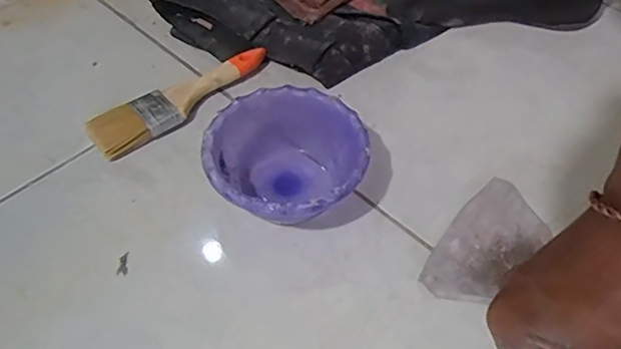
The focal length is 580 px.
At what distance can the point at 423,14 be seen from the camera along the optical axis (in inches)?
24.23

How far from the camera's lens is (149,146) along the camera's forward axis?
52.4cm

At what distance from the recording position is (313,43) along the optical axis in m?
0.577

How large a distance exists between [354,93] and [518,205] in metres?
0.196

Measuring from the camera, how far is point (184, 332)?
0.414 metres

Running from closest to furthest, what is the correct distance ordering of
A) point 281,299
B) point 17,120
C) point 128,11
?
point 281,299
point 17,120
point 128,11

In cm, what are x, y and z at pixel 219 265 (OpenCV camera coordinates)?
(-7.0, 7.0, 44.5)

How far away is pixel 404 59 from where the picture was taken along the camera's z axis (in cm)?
61.0

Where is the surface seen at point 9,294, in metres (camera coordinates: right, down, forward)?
(-0.225, 0.089, 0.433)

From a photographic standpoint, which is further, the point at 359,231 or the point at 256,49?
the point at 256,49

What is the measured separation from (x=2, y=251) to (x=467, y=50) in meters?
0.482

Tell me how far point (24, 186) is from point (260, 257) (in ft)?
0.714

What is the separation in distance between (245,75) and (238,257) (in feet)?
0.687

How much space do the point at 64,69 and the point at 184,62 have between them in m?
0.121

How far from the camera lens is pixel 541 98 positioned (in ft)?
1.848

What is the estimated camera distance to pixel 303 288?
0.435 metres

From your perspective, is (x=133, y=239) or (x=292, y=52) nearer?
(x=133, y=239)

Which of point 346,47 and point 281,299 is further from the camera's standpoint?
point 346,47

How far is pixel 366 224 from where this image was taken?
1.555 ft

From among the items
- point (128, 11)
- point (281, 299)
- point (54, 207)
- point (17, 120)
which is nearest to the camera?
point (281, 299)

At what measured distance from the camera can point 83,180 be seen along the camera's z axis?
1.649 ft

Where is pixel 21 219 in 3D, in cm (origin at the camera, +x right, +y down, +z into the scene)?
(-23.7, 3.7, 47.5)
